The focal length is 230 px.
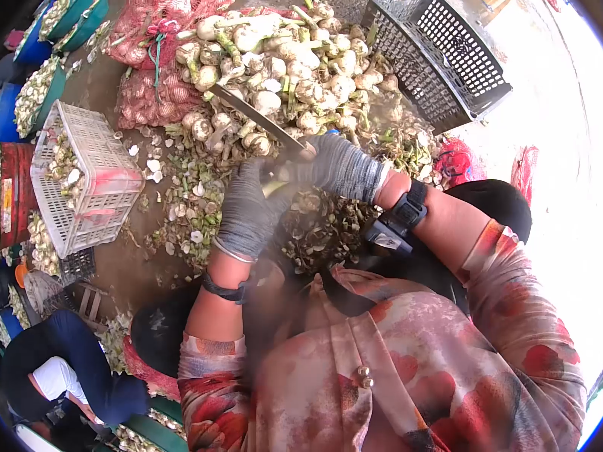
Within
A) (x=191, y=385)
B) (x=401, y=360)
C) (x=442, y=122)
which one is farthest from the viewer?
(x=442, y=122)

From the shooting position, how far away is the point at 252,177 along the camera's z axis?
28.8 cm

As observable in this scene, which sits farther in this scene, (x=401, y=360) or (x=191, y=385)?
(x=191, y=385)

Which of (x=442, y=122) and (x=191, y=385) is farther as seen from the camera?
(x=442, y=122)

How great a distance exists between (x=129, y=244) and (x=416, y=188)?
94.8 cm

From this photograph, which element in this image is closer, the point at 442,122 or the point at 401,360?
the point at 401,360

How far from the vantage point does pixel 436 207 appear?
237 millimetres

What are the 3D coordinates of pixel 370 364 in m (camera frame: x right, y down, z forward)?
(0.064, 0.125, 0.177)

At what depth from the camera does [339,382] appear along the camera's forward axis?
171 millimetres

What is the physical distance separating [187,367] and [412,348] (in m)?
0.28

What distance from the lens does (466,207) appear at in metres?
0.23

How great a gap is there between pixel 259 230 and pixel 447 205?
232mm

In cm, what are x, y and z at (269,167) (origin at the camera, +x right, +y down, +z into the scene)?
(-4.6, -8.4, 32.3)

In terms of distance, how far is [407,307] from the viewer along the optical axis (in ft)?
0.71

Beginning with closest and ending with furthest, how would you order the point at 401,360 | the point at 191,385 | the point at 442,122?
1. the point at 401,360
2. the point at 191,385
3. the point at 442,122

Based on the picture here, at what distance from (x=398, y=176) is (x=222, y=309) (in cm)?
27.0

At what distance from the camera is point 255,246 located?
284 mm

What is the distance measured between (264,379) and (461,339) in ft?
0.68

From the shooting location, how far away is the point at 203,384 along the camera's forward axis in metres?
0.23

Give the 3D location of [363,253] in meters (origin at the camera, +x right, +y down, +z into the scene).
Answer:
(0.192, 0.086, 0.701)

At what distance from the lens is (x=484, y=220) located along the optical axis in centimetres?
22.0

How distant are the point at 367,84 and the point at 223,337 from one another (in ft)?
2.12

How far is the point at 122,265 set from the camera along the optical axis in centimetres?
74.0
